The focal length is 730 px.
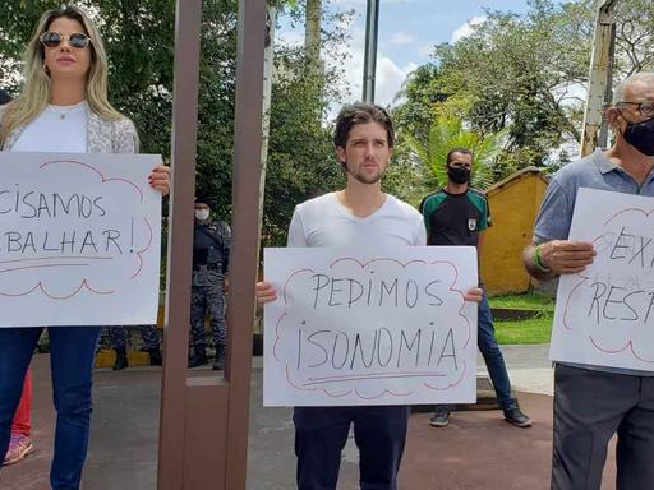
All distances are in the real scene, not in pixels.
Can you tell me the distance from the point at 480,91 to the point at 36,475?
79.3 ft

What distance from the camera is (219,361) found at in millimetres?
7368

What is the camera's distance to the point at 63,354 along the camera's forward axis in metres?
2.52

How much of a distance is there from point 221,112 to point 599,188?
25.3 feet

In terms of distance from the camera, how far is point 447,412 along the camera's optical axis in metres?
5.03

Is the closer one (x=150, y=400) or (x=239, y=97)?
(x=239, y=97)

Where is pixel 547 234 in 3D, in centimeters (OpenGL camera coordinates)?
(75, 4, -244)

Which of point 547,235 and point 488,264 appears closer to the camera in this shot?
point 547,235

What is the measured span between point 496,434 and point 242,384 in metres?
2.76

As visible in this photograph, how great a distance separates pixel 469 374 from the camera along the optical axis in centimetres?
253

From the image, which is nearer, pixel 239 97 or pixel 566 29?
pixel 239 97

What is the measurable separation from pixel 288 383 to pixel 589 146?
6263mm

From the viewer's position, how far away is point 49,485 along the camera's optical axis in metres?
3.57

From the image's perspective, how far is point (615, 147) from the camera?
8.06 ft

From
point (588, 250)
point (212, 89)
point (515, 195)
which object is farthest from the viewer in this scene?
point (515, 195)

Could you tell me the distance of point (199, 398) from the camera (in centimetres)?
248

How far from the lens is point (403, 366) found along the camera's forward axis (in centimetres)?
250

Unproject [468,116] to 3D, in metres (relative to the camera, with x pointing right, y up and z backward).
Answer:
(5.05, 4.59, -25.87)

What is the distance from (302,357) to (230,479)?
49 cm

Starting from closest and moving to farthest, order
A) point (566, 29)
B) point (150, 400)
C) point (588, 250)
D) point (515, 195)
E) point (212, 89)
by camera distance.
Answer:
point (588, 250) < point (150, 400) < point (212, 89) < point (515, 195) < point (566, 29)

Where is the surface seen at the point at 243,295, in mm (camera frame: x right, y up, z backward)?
(-288, -174, -2511)

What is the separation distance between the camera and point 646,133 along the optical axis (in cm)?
234

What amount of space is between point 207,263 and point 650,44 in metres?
21.3
